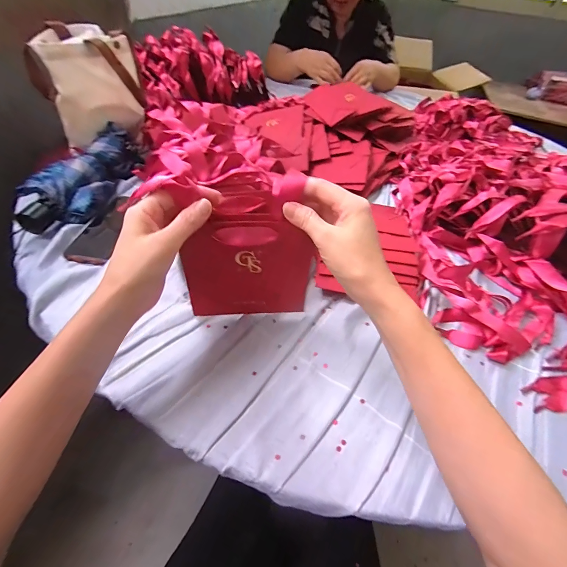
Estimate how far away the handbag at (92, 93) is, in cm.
58.1
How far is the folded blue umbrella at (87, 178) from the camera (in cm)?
51.8
